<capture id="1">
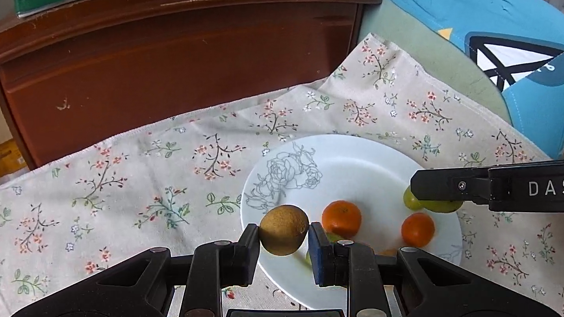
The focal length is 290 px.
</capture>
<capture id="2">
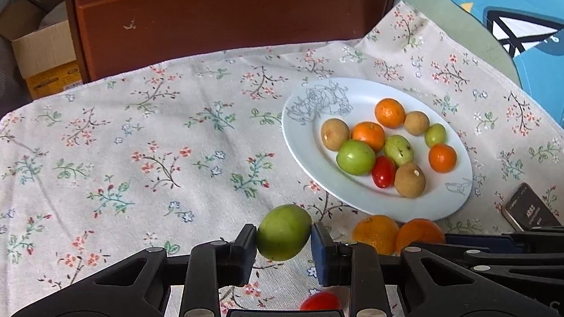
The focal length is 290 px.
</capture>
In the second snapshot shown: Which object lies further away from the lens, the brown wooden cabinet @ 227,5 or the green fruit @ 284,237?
brown wooden cabinet
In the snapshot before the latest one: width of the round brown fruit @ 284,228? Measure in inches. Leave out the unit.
0.9
